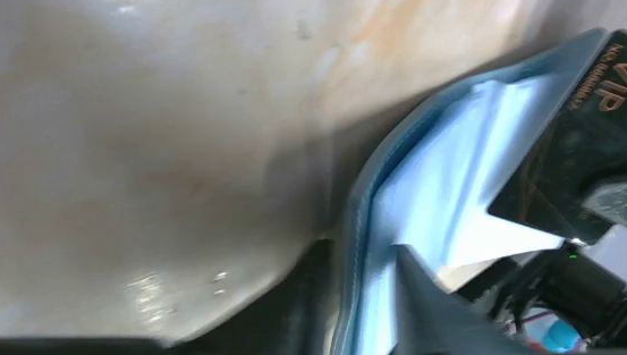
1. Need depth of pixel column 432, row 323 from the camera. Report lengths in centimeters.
8 cm
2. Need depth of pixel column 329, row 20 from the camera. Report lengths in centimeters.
11 cm
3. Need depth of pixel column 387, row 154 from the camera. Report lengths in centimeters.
14 cm
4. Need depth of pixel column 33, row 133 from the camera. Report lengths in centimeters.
8 cm
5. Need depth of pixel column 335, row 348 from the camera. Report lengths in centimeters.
16 cm
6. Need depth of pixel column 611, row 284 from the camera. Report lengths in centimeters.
40 cm
